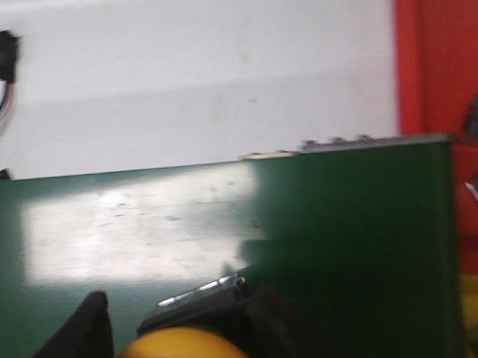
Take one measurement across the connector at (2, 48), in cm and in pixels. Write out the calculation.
Actual span ~ 3.8 cm
Opposite edges: (2, 30), (2, 80)
Apparent span = 80 - 30 = 50 px
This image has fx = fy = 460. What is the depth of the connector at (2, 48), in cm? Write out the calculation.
Distance = focal length * actual span / apparent span = 460 * 3.8 / 50 = 35.0 cm
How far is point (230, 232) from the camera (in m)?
0.26
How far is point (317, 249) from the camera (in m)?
0.25
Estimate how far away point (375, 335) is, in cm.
23.6
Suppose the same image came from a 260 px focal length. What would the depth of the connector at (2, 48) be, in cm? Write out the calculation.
Distance = focal length * actual span / apparent span = 260 * 3.8 / 50 = 19.8 cm
